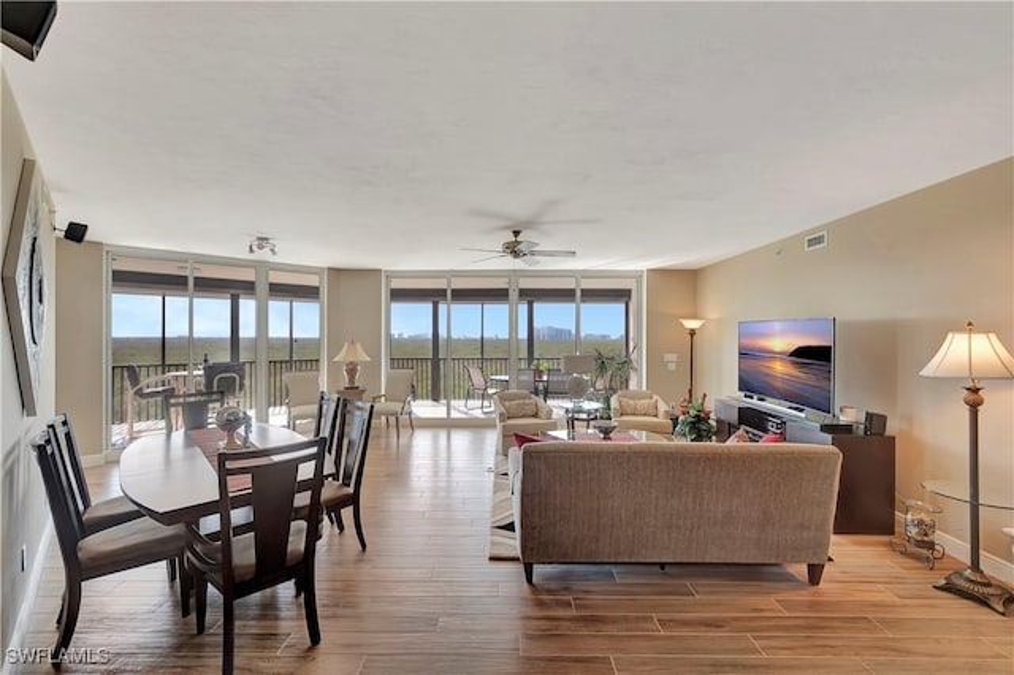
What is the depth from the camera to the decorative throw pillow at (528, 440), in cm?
296.8
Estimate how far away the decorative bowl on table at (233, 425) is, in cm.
288.7
